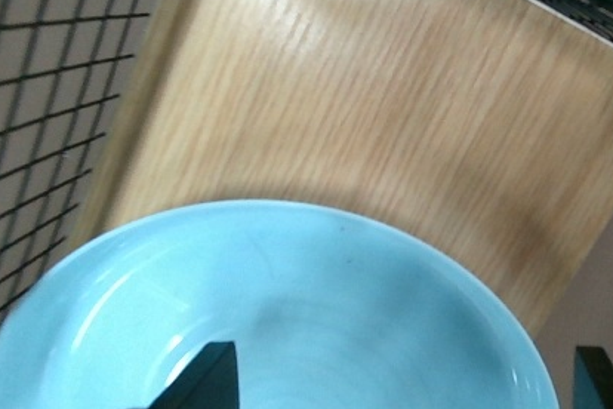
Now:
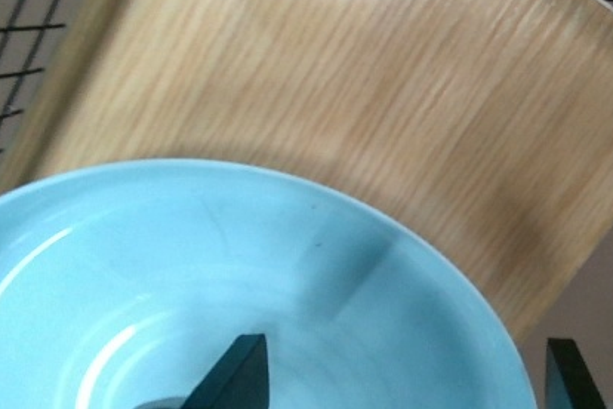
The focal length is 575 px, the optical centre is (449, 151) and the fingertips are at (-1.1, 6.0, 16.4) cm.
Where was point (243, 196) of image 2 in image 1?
[280, 225]
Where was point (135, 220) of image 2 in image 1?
[192, 254]
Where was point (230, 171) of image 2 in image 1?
[265, 206]
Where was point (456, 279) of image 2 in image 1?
[472, 281]
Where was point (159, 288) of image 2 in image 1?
[219, 309]
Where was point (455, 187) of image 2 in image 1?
[464, 199]
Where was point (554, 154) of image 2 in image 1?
[549, 163]
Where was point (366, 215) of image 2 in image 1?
[387, 234]
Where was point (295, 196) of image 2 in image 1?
[324, 221]
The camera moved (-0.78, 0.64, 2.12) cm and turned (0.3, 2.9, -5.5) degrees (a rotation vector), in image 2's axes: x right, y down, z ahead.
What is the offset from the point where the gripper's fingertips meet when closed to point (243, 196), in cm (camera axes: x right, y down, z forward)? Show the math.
Match in image 1: (280, 225)
Lens distortion: small, but the shift is too small to rely on once the turn is undone
Depth by eye ≈ 14.9 cm
Right of the camera = (x - centre x) * depth / focal length = (243 - 449) * 14.9 / 575 = -5.3 cm
Down from the camera = (y - centre y) * depth / focal length = (196 - 151) * 14.9 / 575 = 1.2 cm
Offset = (right, down, depth) - fingertips = (-5.3, 1.2, 14.9) - (-1.1, 6.0, 16.4) = (-4.2, -4.8, -1.5) cm
Is that point where the fingertips would close? no
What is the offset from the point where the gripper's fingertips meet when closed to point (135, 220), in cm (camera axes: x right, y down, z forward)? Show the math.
Match in image 1: (192, 254)
Lens distortion: small
With the camera's turn undone = (192, 254) rotated by (-0.3, -2.9, 5.5) degrees = (147, 233)
Shift in y = 233 - 220 = 13 px
Pixels from centre = 233 - 151 = 82 px
Depth = (focal length * move down - pixels from centre * move ahead) / shift = (575 * 0.64 - 82 * 2.12) / 13 = (368 - 173.84) / 13 = 194.16 / 13 = 14.9 cm
Right of the camera = (x - centre x) * depth / focal length = (135 - 449) * 14.9 / 575 = -8.1 cm
Down from the camera = (y - centre y) * depth / focal length = (220 - 151) * 14.9 / 575 = 1.8 cm
Offset = (right, down, depth) - fingertips = (-8.1, 1.8, 14.9) - (-1.1, 6.0, 16.4) = (-7.0, -4.2, -1.5) cm
Is that point where the fingertips would close? no
